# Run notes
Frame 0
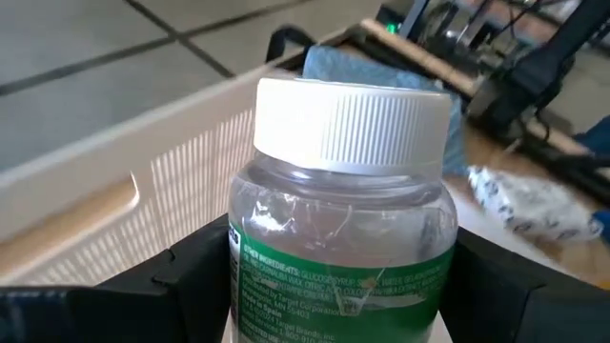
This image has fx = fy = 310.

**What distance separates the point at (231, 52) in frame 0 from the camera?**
2086 mm

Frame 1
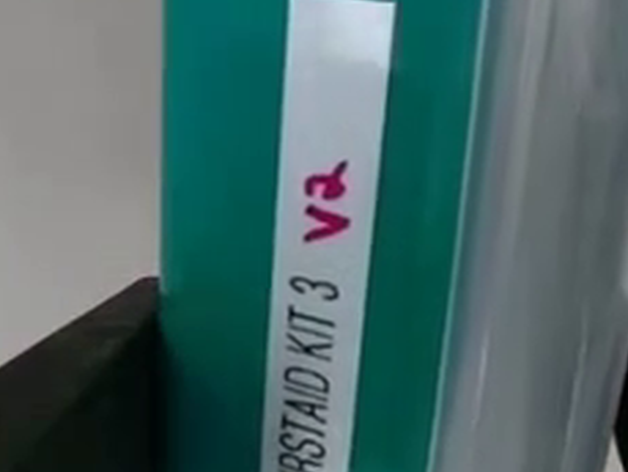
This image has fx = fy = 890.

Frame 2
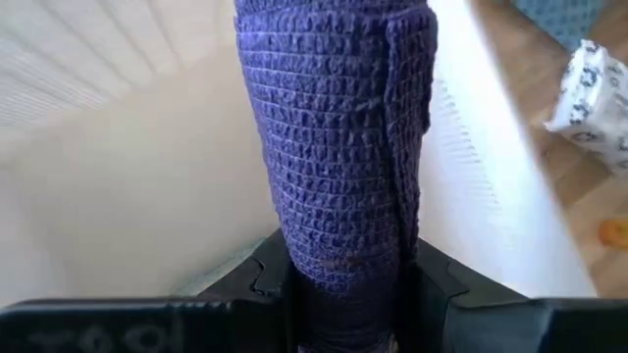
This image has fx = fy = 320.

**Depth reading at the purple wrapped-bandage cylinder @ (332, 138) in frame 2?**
59 mm

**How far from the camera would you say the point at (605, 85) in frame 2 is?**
362 mm

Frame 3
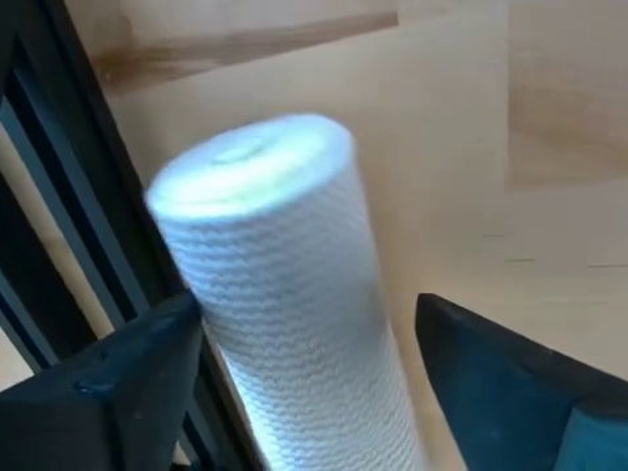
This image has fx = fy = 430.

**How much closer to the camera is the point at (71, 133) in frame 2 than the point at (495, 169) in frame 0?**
308 mm

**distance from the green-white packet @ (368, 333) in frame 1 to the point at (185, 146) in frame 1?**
24 mm

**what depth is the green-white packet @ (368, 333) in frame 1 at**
81 mm

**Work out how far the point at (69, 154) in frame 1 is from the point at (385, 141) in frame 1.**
116 mm

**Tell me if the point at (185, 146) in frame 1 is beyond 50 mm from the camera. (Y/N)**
Y

